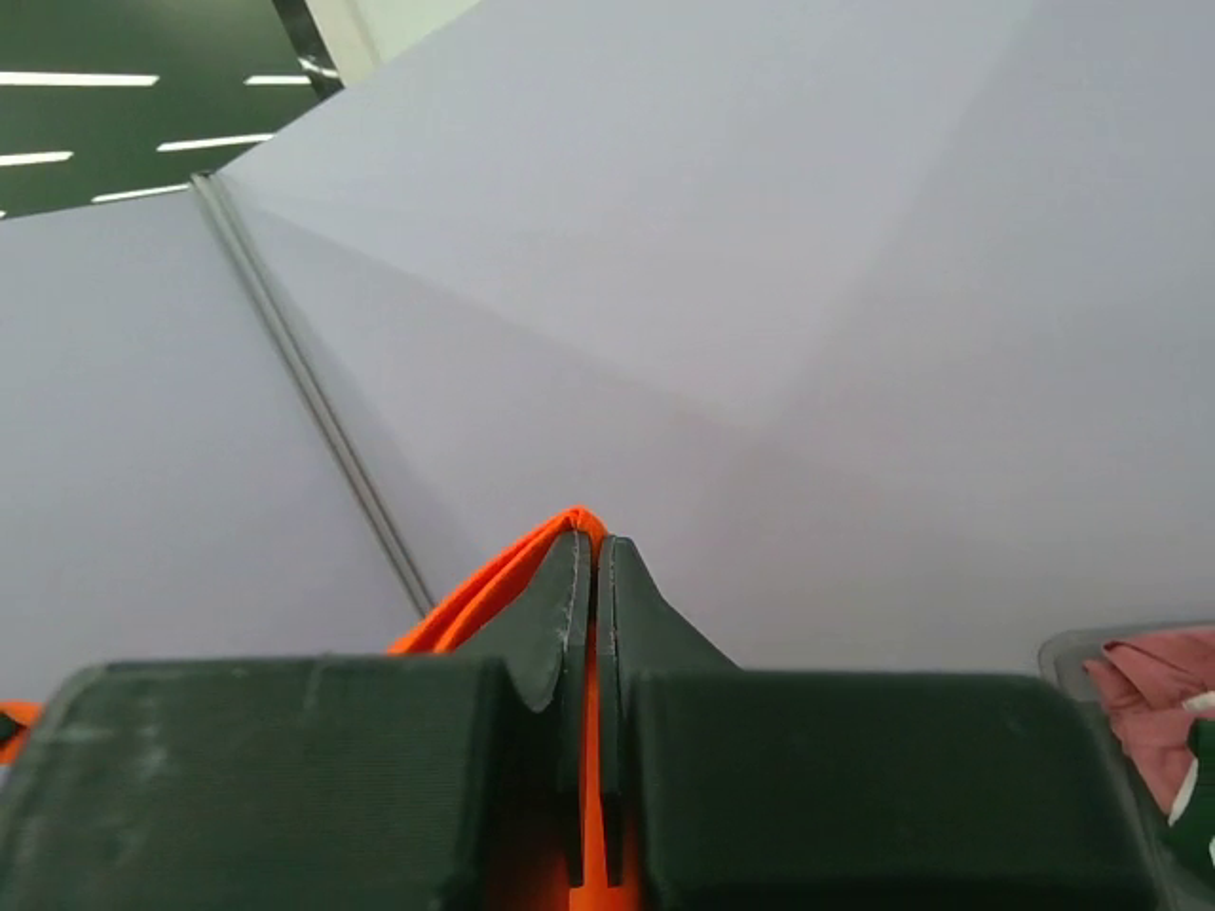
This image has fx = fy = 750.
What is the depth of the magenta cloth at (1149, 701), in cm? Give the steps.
Actual span ≈ 14.9 cm
Opposite edges: (1149, 634), (1149, 790)
Apparent span = 790 − 634 = 156 px
Depth = focal length × actual span ÷ apparent span = 750 × 14.9 ÷ 156 = 71.6 cm
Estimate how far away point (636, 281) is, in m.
0.831
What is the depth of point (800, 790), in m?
0.031
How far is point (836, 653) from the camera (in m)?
0.950
